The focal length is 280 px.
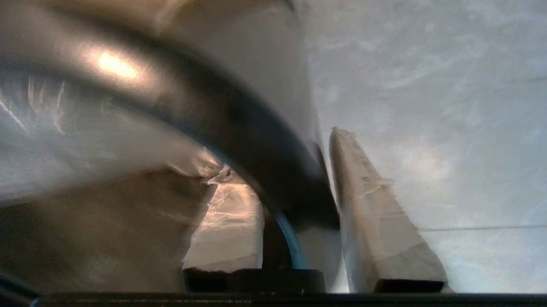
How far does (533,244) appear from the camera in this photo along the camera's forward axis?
0.62 m

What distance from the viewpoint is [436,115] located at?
0.45 meters

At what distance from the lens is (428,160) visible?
49.5cm

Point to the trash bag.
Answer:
(85,141)

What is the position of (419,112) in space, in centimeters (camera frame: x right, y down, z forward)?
(23.4, -6.9, 44.3)

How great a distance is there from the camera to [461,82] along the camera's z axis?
0.42 metres

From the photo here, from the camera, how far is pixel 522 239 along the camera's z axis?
2.000 feet

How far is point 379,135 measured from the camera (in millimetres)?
464

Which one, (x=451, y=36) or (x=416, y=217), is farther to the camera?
(x=416, y=217)

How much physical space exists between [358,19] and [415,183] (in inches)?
12.69

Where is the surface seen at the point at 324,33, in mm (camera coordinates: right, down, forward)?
(69, -167, 377)

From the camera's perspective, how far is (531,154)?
1.622 ft

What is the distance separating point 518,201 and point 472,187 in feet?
0.38

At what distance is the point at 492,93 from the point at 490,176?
0.18 m

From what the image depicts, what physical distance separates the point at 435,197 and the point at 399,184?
0.09 m

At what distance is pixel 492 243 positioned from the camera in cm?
61.5

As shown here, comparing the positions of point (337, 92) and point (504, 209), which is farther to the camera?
point (504, 209)

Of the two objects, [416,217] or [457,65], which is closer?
[457,65]
